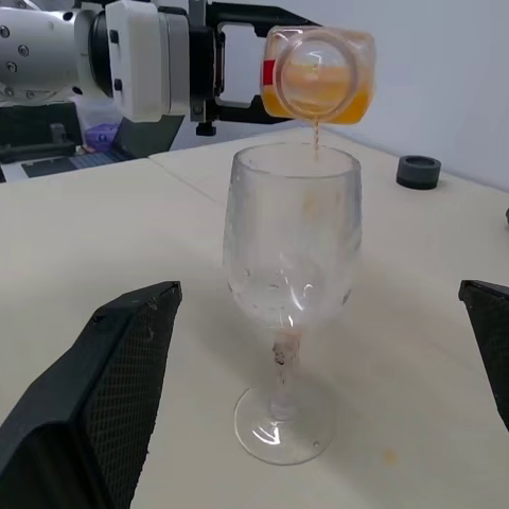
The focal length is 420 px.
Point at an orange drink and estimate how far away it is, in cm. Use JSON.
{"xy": [343, 98], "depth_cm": 20.5}
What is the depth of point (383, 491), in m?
0.24
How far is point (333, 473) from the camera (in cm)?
24.6
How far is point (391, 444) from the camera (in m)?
0.27
